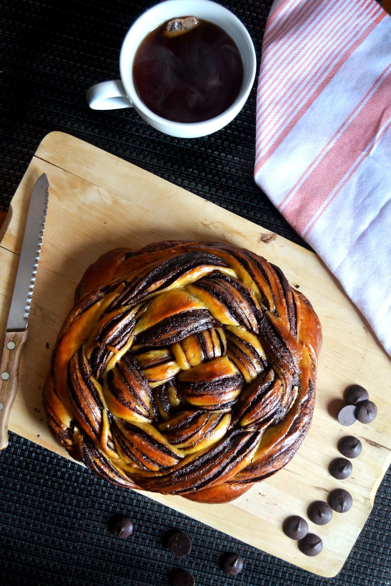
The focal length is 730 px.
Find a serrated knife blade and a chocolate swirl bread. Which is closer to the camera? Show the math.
Serrated knife blade: at (29, 256), depth: about 60.5 cm
Chocolate swirl bread: at (184, 370), depth: about 52.7 cm
Depths: 52.7 < 60.5
Closer to the camera: chocolate swirl bread
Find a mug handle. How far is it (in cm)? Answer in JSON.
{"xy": [108, 96], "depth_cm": 57.9}
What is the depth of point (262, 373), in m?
0.53
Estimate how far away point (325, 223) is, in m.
0.63
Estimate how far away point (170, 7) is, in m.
0.58
